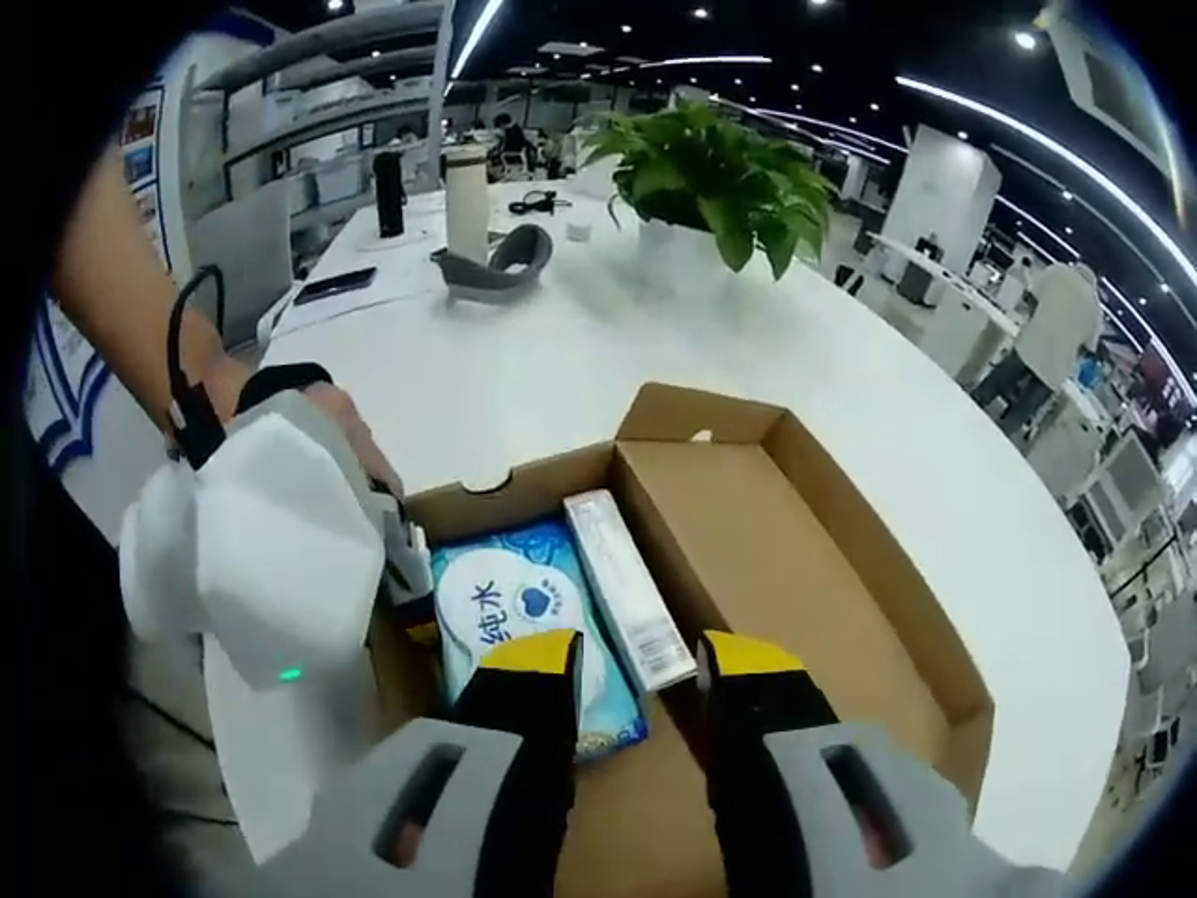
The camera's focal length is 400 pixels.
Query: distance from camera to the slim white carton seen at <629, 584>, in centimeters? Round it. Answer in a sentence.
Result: Seen from the camera, the slim white carton seen at <629, 584> lies at a depth of 20 centimeters.
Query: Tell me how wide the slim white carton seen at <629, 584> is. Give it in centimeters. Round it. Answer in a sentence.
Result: The width across the slim white carton seen at <629, 584> works out to 3 centimeters.
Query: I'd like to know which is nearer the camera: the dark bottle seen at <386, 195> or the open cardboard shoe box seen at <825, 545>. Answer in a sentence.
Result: Between the dark bottle seen at <386, 195> and the open cardboard shoe box seen at <825, 545>, the one closer to the camera is the open cardboard shoe box.
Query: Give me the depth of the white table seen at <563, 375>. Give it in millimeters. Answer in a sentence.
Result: In this image, the depth of the white table seen at <563, 375> is roughly 410 millimeters.
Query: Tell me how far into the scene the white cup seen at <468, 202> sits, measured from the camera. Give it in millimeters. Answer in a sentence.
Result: In camera coordinates, the white cup seen at <468, 202> has a depth of 450 millimeters.
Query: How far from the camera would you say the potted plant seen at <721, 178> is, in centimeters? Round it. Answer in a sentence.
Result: Relative to the camera, the potted plant seen at <721, 178> sits at a depth of 40 centimeters.
